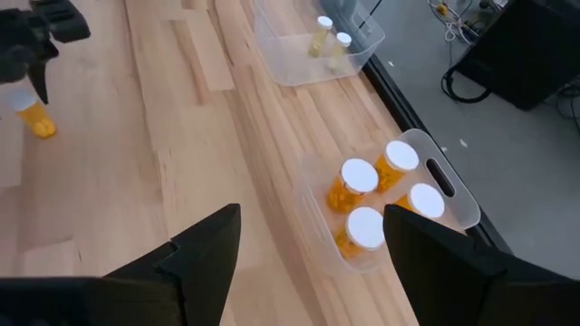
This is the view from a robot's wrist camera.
gripper has to go left to reach the white cap at (365,232)?
=> no
In the wrist image, what vertical offset does the white cap at (365,232) have from the end effector's pointing axis in centimetres?
=> down: 12.0cm
What's the range from the camera to the white cap at (365,232) in centimetres?
=> 31.2cm
